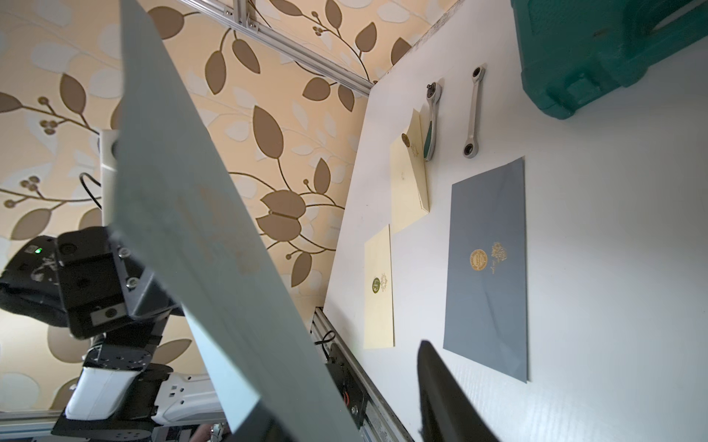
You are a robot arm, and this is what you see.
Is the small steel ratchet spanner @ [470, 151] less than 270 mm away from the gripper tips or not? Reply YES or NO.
NO.

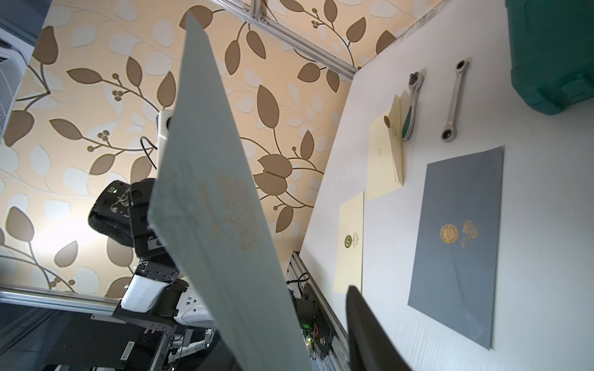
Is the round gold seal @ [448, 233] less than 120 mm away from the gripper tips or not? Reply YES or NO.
NO.

